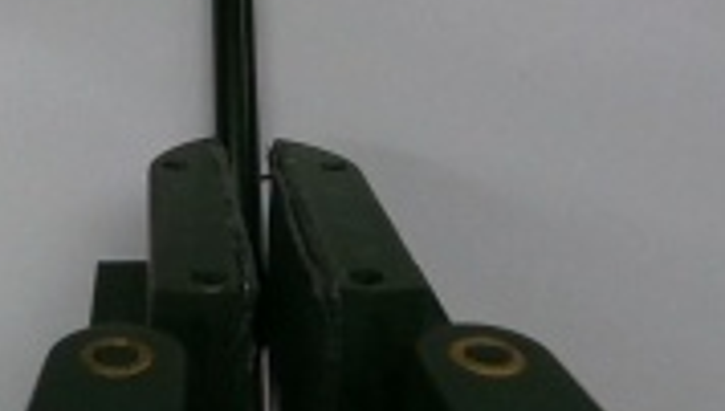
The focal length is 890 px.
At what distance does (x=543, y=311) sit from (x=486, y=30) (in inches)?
1.63

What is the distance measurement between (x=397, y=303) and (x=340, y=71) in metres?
0.062

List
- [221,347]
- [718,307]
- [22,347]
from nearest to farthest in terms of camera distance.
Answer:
[221,347] → [22,347] → [718,307]

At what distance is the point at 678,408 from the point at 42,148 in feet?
0.279

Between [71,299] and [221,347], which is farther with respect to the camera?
[71,299]

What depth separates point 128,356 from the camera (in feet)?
0.209

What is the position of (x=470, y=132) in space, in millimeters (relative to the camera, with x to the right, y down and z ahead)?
(14, -10, 126)

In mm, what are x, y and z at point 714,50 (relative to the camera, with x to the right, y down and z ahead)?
(50, -23, 140)

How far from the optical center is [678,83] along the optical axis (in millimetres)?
137

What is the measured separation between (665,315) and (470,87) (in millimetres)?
38

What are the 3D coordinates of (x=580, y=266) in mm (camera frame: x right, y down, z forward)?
(27, 8, 122)

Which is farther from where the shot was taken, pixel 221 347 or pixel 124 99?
pixel 124 99

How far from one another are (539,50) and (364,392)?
77mm

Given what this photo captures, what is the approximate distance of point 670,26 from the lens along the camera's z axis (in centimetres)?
14.1

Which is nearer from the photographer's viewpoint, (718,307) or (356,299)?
(356,299)

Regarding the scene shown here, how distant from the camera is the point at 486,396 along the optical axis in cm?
6.4

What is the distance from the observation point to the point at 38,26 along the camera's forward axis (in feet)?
0.387

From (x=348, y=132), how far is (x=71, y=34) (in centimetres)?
4.1

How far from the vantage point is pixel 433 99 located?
0.417ft

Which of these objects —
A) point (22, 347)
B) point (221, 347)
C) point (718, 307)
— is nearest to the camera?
point (221, 347)

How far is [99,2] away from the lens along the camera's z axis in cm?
12.2

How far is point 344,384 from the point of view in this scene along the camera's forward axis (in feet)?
0.234

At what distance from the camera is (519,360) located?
6.9cm
